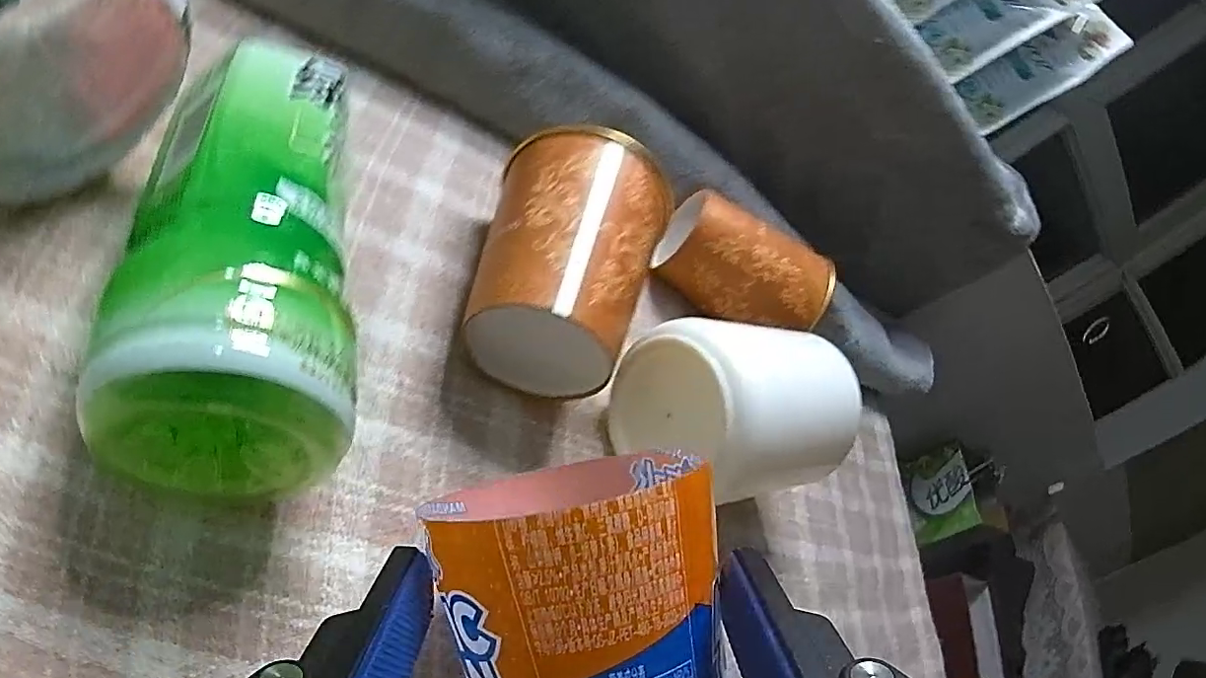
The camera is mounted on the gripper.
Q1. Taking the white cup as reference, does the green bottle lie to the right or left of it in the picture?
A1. Left.

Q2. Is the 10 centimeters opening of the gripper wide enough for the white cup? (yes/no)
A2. Yes.

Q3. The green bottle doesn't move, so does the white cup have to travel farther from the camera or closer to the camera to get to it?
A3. Closer.

